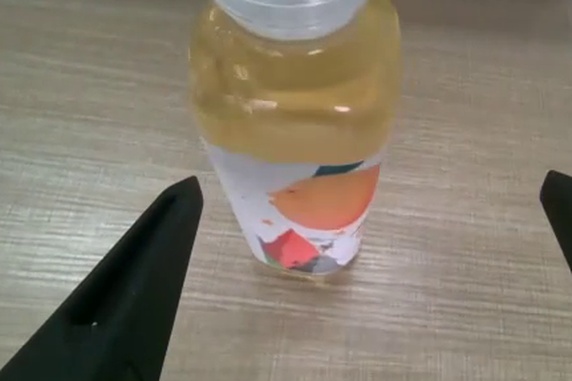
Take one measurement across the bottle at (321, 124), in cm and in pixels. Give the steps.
Physical span ≈ 5.7 cm
Edges: (198, 124), (389, 124)
Span in the image = 389 - 198 = 191 px
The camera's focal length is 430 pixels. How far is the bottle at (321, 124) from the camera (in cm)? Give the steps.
Distance = focal length × physical span / span in the image = 430 × 5.7 / 191 = 12.8 cm
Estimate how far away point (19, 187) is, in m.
0.26
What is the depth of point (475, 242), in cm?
27.1
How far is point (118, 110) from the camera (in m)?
0.29
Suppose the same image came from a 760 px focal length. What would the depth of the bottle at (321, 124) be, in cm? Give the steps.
Distance = focal length × physical span / span in the image = 760 × 5.7 / 191 = 22.7 cm
